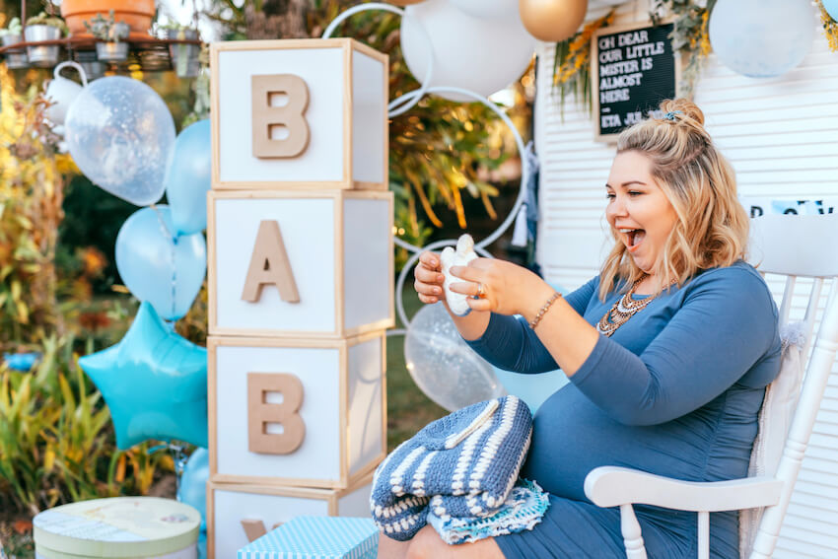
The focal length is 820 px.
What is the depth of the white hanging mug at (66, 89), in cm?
332.8
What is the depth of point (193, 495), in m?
3.006
